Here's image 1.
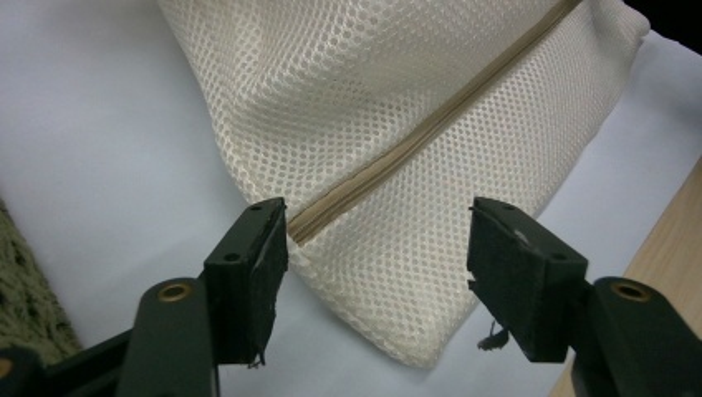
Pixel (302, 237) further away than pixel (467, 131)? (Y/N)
N
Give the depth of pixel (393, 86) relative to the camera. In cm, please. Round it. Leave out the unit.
17
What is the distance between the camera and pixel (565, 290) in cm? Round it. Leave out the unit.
7
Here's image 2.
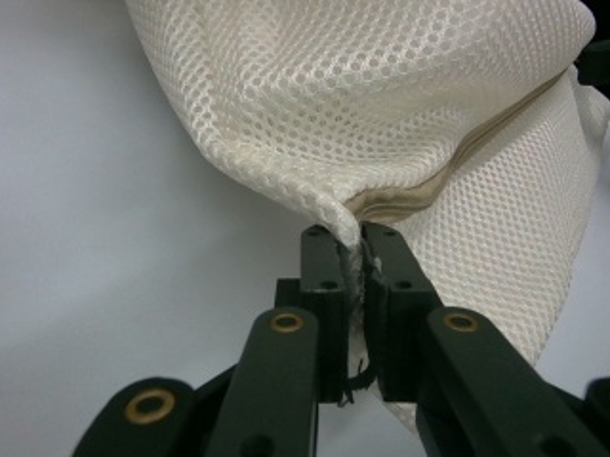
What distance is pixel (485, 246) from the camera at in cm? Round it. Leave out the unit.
17
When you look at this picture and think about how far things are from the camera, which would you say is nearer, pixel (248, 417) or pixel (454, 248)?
pixel (248, 417)
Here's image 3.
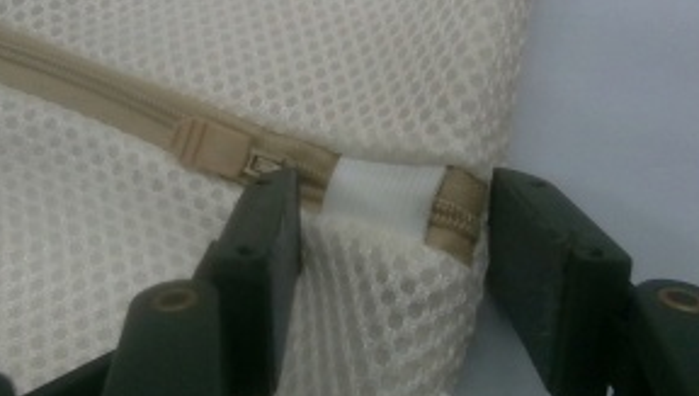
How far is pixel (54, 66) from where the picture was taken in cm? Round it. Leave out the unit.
14
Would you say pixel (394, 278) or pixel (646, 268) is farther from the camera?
pixel (646, 268)
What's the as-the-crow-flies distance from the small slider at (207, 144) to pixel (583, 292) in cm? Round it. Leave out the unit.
9
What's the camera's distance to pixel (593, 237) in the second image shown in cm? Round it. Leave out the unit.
27
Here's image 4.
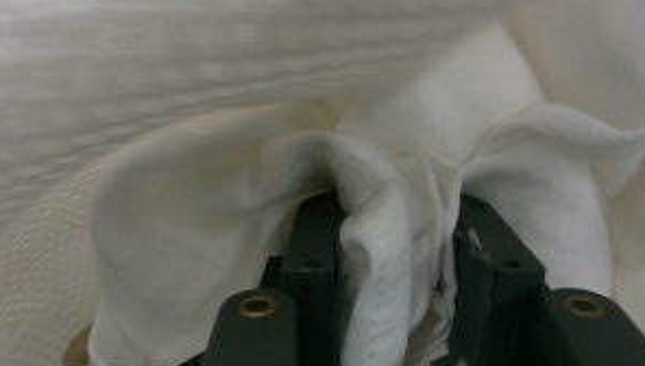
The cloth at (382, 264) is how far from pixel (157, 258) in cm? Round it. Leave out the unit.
6
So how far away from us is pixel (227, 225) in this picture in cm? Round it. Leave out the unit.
12
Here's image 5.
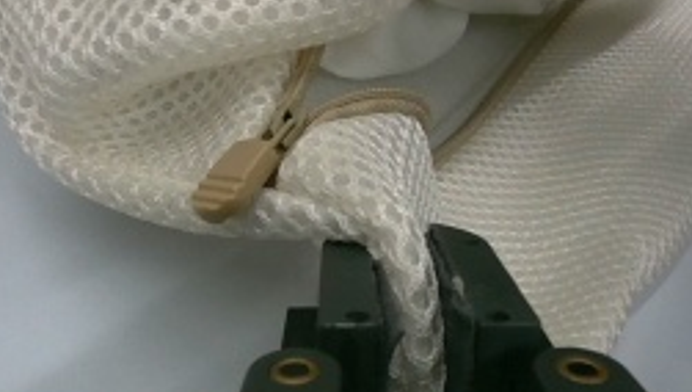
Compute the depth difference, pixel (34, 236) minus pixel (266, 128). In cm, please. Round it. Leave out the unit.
4
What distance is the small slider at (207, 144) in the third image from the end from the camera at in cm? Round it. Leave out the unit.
13
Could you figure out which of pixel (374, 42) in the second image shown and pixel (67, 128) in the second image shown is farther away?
pixel (67, 128) in the second image shown
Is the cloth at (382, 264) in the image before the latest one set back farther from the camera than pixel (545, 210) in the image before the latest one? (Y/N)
N
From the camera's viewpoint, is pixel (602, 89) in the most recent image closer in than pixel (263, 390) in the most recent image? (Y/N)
N
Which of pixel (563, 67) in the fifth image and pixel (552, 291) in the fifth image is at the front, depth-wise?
pixel (552, 291) in the fifth image
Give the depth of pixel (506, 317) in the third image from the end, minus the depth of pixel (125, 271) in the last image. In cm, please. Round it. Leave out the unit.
-3
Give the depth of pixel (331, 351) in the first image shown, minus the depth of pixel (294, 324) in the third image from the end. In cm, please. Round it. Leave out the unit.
4
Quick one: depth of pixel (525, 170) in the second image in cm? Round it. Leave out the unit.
20
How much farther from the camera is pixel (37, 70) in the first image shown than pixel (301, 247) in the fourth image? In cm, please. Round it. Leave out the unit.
11
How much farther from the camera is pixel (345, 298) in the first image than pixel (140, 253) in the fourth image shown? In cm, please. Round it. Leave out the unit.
4
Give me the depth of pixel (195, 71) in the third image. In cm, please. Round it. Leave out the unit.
14
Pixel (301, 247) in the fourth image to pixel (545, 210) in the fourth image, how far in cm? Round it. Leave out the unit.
7
